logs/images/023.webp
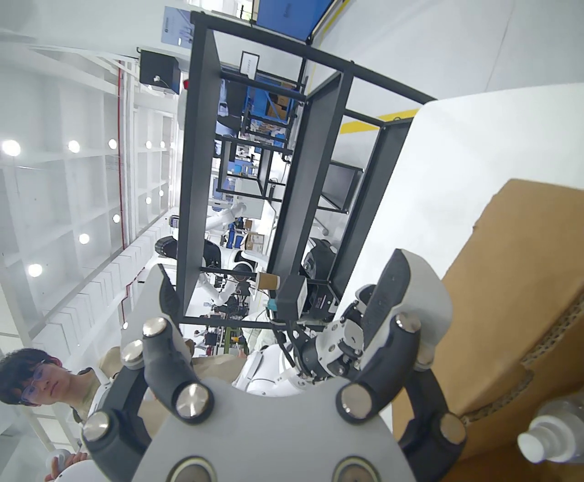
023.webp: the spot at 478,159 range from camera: 288 millimeters
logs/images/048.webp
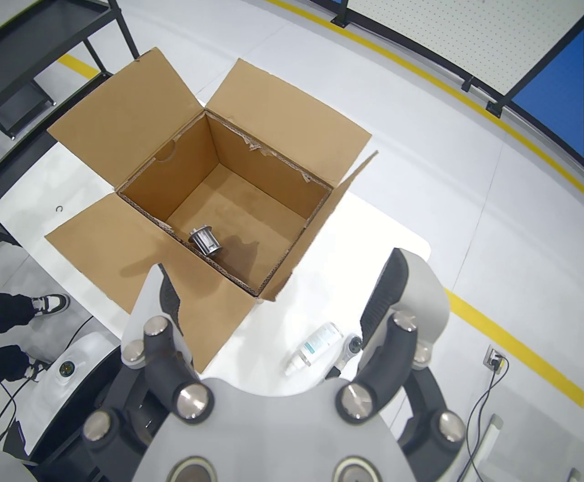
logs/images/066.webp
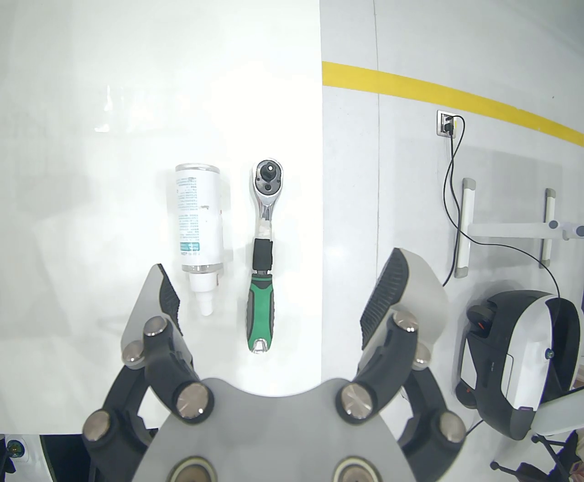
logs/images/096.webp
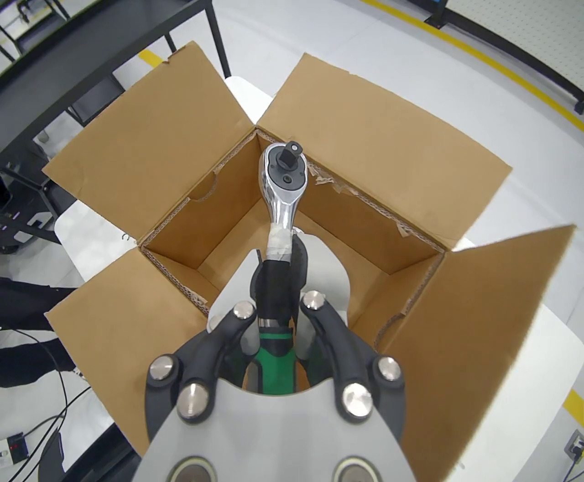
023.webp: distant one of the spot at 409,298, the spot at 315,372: the spot at 315,372
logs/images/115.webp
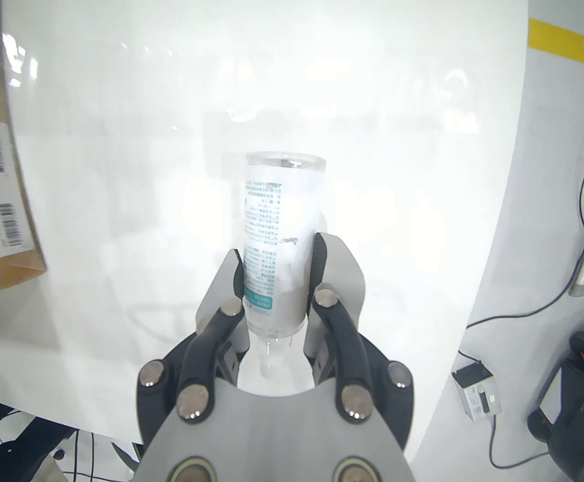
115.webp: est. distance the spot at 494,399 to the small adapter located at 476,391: 86 millimeters
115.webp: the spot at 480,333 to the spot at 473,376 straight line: 153 millimeters
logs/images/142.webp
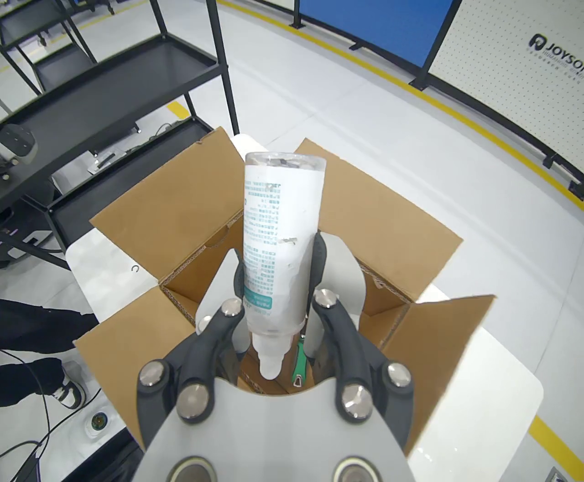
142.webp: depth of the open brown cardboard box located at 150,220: 305 millimeters
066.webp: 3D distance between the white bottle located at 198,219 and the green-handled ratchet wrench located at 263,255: 75 millimeters
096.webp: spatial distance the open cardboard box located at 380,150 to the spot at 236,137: 194 millimeters
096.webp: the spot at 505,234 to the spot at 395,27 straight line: 1705 millimeters
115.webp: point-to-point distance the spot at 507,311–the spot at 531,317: 111 millimeters
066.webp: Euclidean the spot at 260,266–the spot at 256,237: 31 millimeters
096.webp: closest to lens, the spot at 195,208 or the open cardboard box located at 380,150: the open cardboard box located at 380,150
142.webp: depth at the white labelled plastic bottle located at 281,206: 94 millimeters
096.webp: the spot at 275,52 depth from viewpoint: 1470 millimeters
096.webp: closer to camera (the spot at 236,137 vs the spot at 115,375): the spot at 115,375
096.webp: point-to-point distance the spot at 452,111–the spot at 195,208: 1703 millimeters
